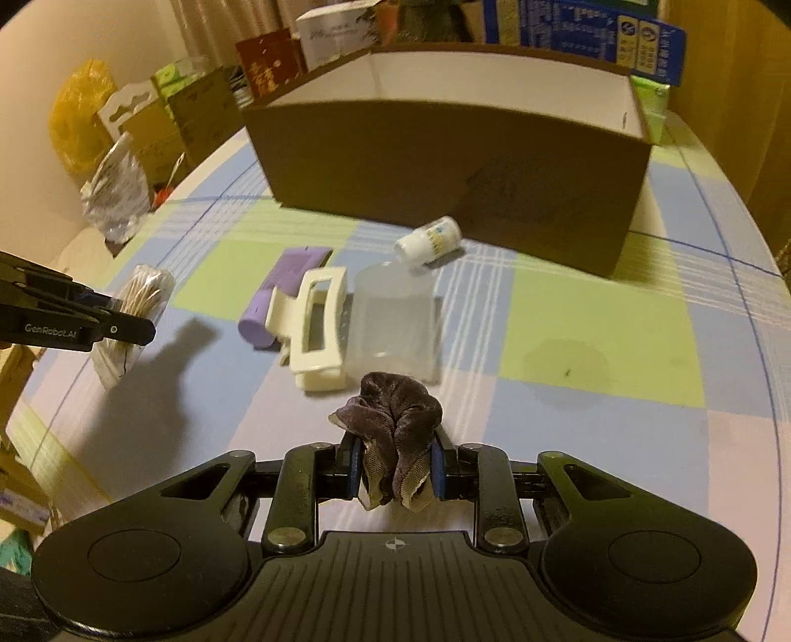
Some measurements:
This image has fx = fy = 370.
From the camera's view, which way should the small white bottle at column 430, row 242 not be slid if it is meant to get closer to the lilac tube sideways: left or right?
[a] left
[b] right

b

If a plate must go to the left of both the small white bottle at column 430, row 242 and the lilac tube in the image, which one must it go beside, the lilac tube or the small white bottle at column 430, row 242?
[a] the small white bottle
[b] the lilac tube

b

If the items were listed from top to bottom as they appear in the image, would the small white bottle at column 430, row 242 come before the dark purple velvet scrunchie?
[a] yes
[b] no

a

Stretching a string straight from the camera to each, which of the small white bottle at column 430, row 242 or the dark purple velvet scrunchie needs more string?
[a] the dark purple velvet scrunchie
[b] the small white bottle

b

